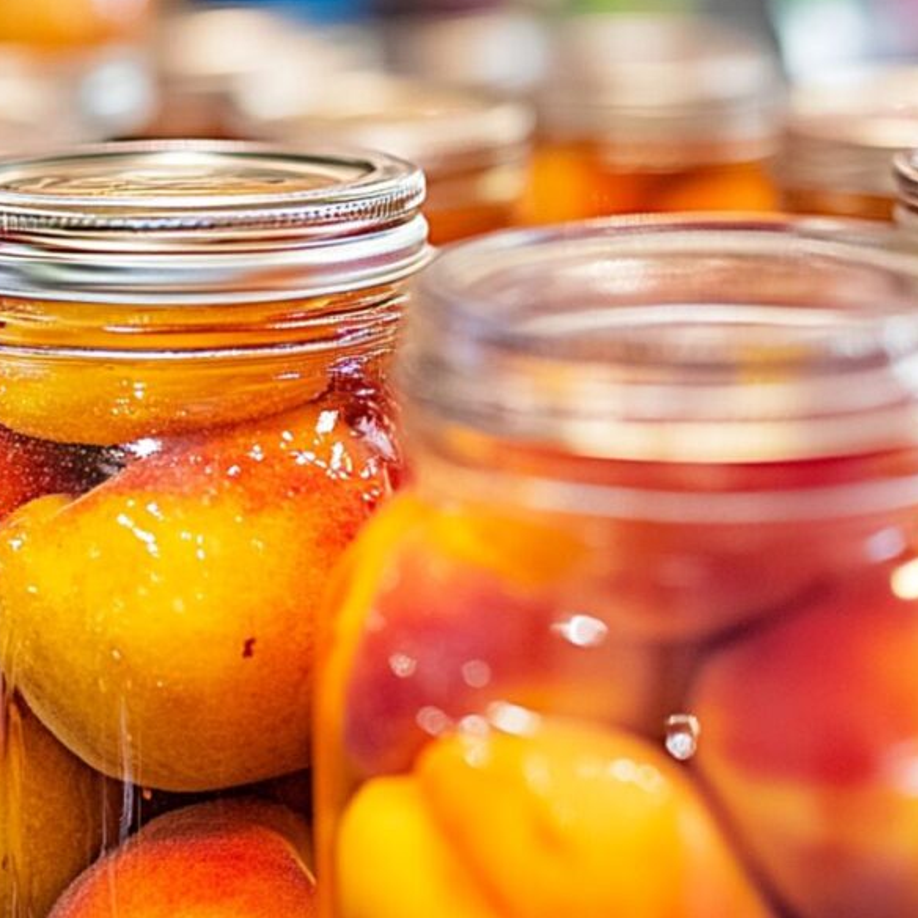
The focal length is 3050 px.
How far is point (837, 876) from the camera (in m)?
0.429
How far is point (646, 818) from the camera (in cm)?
43.0
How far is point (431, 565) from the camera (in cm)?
45.6
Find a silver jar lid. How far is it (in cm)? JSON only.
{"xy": [176, 225], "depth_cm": 50.5}
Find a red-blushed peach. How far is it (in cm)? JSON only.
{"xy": [183, 598], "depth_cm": 50.4}
